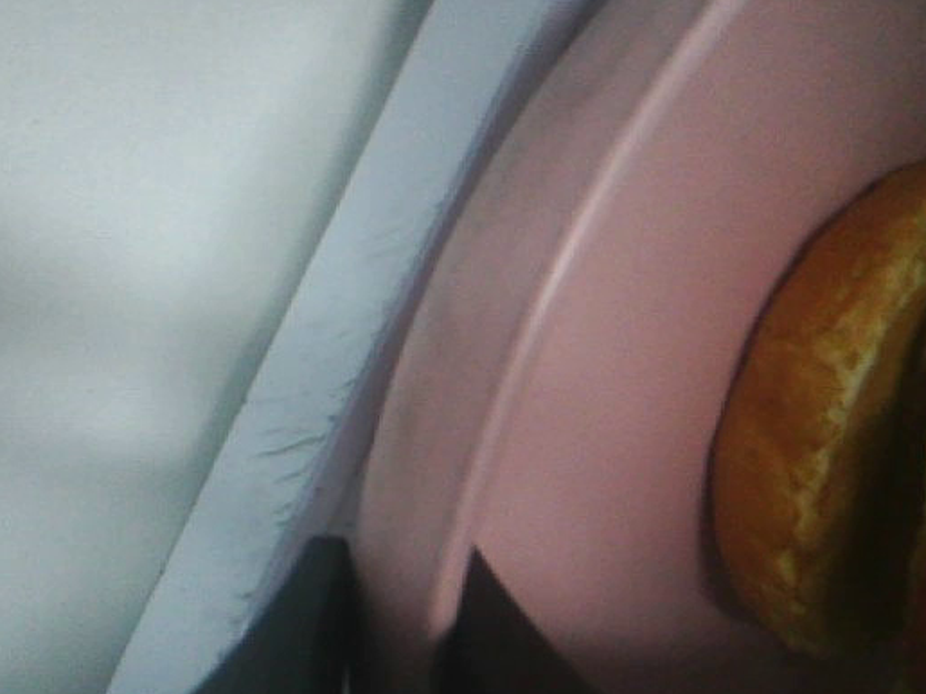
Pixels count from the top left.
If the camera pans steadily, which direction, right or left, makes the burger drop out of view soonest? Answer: left
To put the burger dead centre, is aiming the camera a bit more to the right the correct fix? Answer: yes
